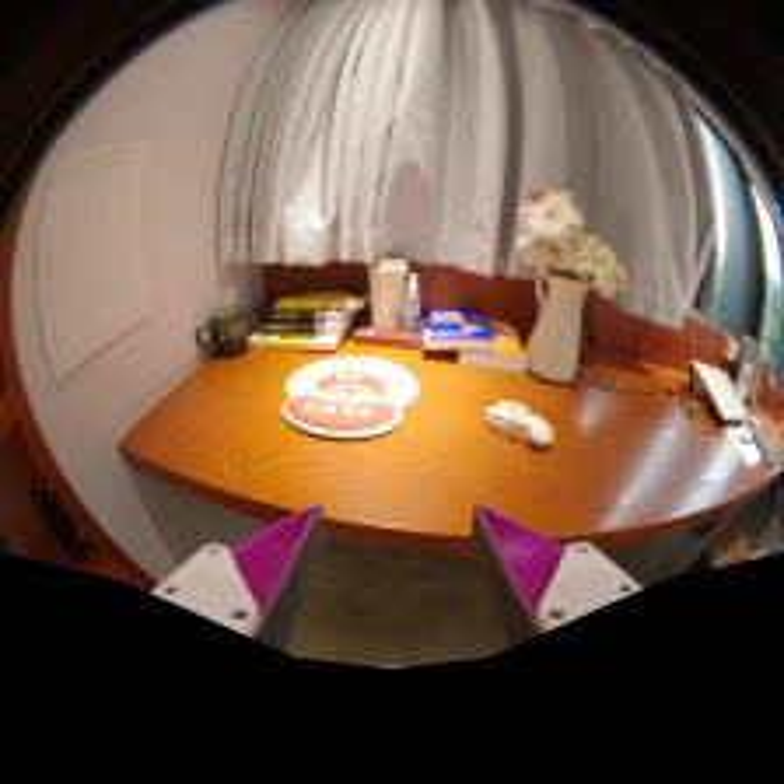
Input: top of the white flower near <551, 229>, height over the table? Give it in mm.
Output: approx. 362 mm
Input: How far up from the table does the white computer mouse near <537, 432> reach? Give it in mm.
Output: approx. 32 mm
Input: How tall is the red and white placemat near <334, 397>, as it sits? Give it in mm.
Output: approx. 20 mm
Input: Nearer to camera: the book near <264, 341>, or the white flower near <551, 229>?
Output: the white flower
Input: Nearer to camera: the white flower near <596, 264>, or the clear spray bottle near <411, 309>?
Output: the white flower
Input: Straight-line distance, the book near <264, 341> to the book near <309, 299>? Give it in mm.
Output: approx. 145 mm
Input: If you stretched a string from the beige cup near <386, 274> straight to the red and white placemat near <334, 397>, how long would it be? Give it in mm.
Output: approx. 303 mm
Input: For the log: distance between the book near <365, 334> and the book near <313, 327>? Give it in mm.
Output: approx. 119 mm
